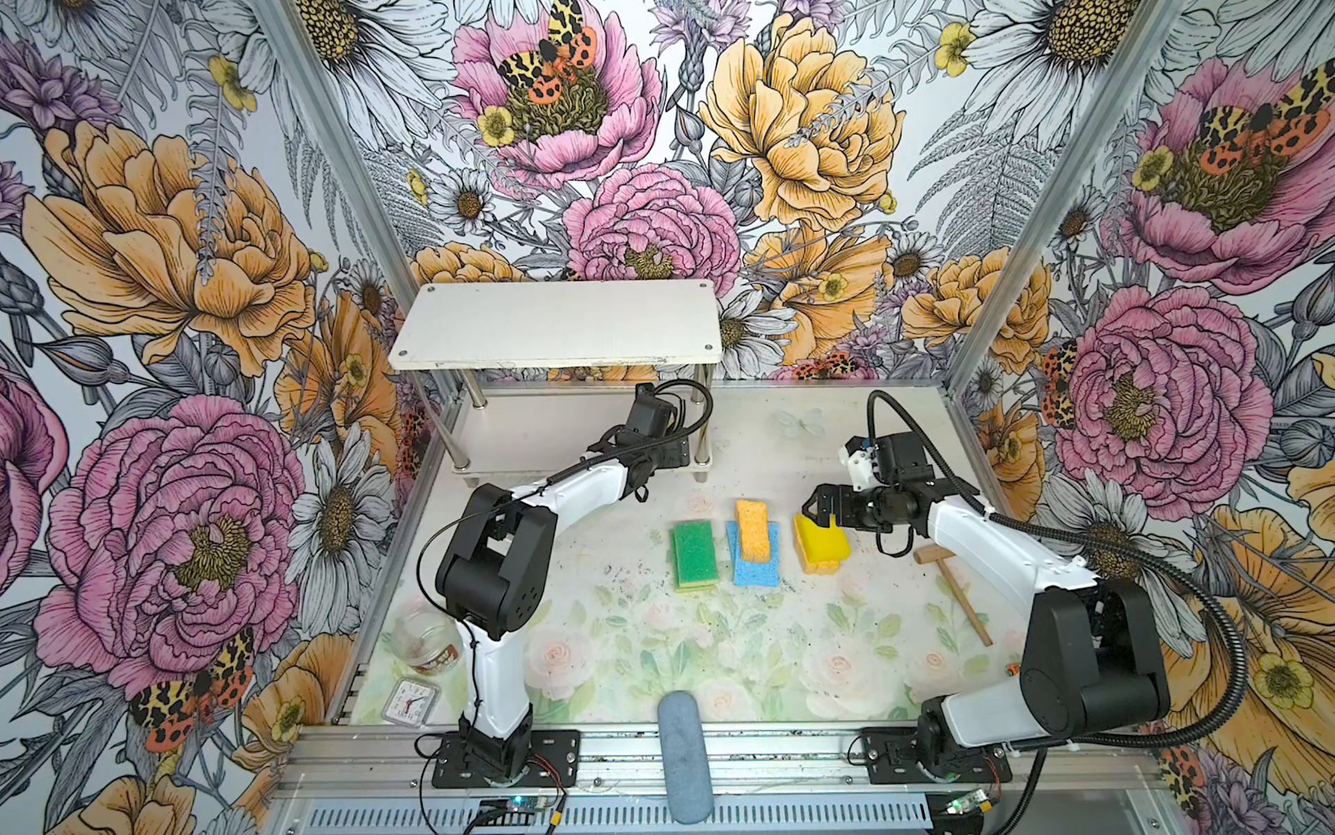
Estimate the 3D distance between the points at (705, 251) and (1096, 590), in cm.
81.7
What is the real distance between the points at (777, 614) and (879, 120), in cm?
83.2
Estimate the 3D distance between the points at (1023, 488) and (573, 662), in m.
0.909
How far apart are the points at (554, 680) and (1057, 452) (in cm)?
95.1
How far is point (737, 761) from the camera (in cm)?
76.8
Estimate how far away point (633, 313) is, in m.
0.867
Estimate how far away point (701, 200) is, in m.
0.957
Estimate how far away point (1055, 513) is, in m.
0.959
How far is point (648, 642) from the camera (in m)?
0.862
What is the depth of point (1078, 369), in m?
0.905
